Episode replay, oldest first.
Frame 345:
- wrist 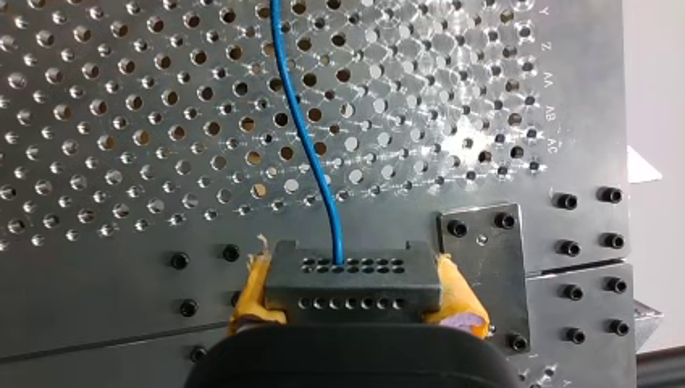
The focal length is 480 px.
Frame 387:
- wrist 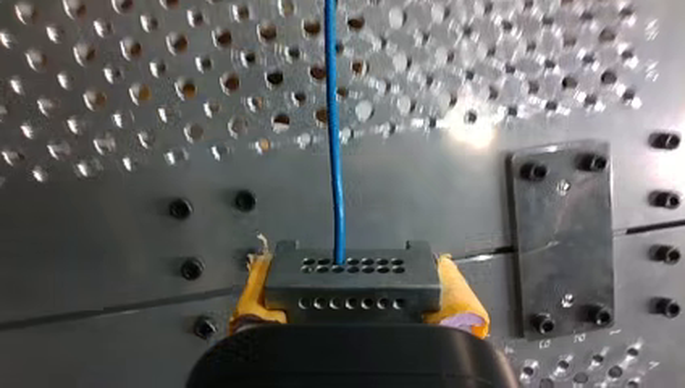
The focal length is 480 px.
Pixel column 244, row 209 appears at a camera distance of 23 centimeters.
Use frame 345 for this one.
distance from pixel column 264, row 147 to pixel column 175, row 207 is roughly 6 centimeters
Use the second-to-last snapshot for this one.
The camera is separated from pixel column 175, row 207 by 29 centimeters.
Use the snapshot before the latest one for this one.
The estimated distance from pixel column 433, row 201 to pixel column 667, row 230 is 19 centimeters.
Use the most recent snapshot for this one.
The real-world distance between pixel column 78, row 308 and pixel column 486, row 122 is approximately 22 centimeters.
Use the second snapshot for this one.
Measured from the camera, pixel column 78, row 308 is 23 centimeters away.
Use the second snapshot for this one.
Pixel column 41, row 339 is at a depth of 23 centimeters.
